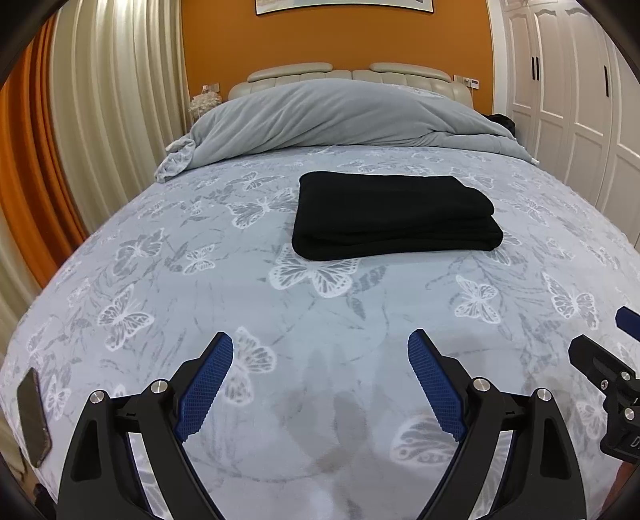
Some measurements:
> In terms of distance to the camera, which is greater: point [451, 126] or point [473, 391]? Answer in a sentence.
In this photo, of point [451, 126] and point [473, 391], the more distant one is point [451, 126].
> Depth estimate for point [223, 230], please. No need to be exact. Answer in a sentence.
The range from the camera to point [223, 230] is 15 inches.
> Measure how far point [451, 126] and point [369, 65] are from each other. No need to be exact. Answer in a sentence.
In the real scene, point [451, 126] and point [369, 65] are separated by 43 inches, point to point.
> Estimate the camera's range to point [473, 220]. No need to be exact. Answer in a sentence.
The distance between the lens and point [473, 220] is 11 inches.
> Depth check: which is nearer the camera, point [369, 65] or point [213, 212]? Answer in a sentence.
Between point [369, 65] and point [213, 212], the one more in the foreground is point [213, 212].
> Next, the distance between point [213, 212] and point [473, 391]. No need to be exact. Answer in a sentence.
distance from point [213, 212] to point [473, 391] is roughly 20 inches
